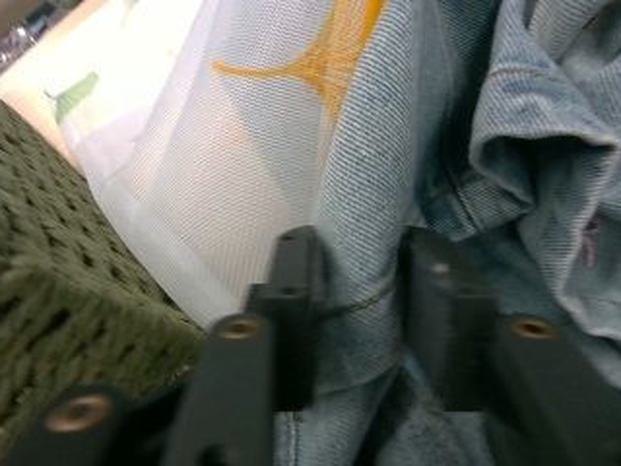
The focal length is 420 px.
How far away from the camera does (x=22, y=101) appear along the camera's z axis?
348 millimetres

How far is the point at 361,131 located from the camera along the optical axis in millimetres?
88

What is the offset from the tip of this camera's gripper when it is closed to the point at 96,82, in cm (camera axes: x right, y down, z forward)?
(-17.6, -12.1, 21.0)

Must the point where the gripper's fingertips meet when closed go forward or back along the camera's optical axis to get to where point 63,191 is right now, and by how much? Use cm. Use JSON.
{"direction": "forward", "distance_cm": 6.2}

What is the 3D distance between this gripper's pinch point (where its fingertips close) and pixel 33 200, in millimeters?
98

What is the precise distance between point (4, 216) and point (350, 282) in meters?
0.08

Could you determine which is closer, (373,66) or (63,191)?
(373,66)

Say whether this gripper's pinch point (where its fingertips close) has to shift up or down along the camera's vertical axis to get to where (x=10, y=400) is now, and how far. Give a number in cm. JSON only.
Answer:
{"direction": "down", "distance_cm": 2.5}

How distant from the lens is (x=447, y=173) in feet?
0.37

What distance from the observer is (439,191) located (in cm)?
11.3

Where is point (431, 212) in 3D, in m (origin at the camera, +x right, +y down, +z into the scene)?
(0.033, -0.006, 0.113)

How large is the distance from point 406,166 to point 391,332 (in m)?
0.04

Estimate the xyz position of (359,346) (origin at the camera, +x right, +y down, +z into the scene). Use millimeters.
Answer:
(10, 24, 87)

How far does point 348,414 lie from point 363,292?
2.7cm

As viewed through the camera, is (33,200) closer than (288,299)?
No

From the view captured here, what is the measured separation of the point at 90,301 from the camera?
9.1 centimetres

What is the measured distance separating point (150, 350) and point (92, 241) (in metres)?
0.05

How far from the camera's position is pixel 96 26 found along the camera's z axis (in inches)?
14.47

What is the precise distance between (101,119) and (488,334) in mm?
301

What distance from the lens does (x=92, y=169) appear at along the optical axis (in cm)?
26.8

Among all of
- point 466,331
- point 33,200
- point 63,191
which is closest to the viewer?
point 466,331

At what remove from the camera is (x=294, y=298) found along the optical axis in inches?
2.82

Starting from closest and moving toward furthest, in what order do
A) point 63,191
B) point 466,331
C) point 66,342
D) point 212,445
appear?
1. point 212,445
2. point 466,331
3. point 66,342
4. point 63,191

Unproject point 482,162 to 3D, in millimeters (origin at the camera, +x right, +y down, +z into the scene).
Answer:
(38, -16, 92)

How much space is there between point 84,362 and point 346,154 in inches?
2.84

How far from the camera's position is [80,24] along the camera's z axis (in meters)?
0.38
